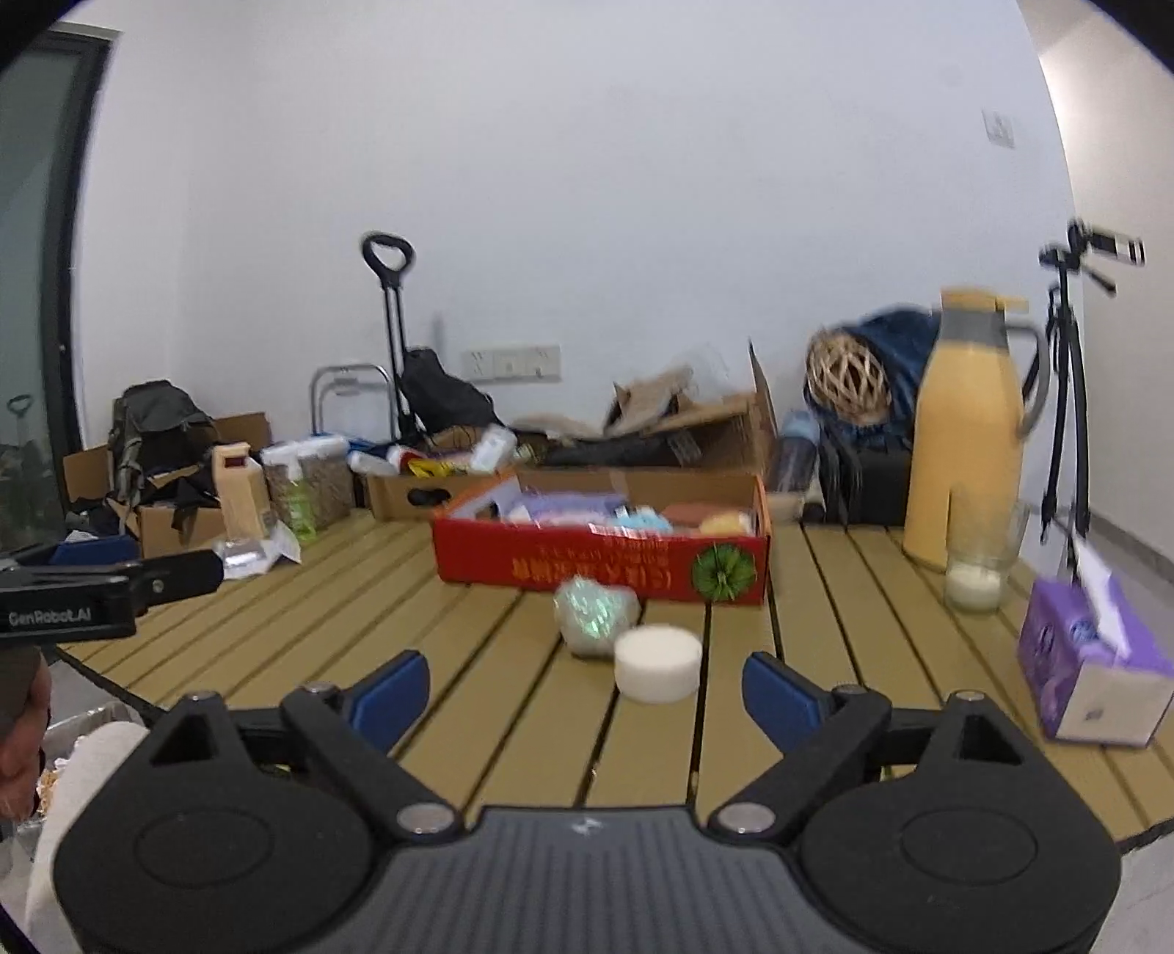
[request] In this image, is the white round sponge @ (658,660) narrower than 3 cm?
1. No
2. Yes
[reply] 1
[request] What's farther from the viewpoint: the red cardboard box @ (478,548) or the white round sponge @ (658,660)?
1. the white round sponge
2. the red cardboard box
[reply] 2
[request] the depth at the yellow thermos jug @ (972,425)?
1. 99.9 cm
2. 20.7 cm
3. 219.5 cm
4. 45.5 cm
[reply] 4
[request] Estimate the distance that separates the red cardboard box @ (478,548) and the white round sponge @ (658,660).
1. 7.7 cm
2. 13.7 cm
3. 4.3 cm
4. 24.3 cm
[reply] 4
